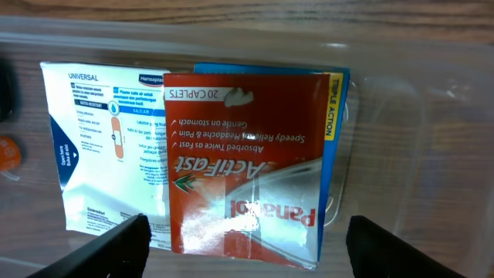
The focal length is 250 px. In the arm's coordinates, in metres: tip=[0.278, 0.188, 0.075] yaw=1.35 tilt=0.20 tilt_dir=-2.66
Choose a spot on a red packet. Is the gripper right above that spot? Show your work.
Red packet: at (217, 127)
Spot straight below the gripper: (252, 193)
Offset right in the image ~ -0.016 m
Offset up in the image ~ 0.032 m
Image right, in the arm's axes = (cos(yaw), sin(yaw)) = (cos(1.35), sin(1.35)) = (0.219, 0.976)
Image up, in the arm's axes = (-sin(yaw), cos(yaw)) = (-0.976, 0.219)
Move = offset right * image right + offset up * image up = -0.016 * (0.219, 0.976) + 0.032 * (-0.976, 0.219) = (-0.035, -0.009) m
Goal = tip + move = (0.278, 0.188) + (-0.035, -0.009) = (0.243, 0.179) m
Distance to move = sqrt((-0.035)**2 + (-0.009)**2) = 0.036 m
Lined up (within 0.02 m)? 0.036 >= 0.02, so no
